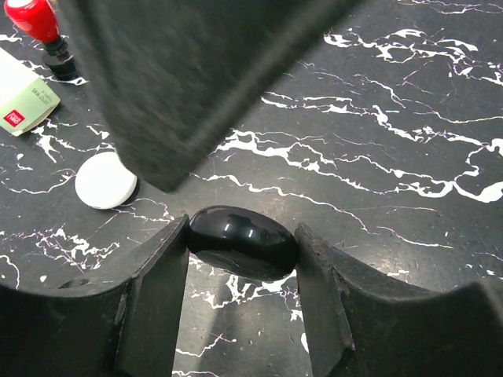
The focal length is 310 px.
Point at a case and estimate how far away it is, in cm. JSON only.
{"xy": [244, 236], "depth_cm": 11.1}
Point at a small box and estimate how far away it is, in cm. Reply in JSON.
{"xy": [23, 98], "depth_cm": 27.5}
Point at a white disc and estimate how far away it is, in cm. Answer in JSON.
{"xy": [104, 180], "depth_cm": 25.1}
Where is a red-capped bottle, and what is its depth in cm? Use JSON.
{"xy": [31, 18], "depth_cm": 26.8}
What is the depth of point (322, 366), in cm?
9.3
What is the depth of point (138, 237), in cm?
24.4
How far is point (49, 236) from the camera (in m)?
0.25
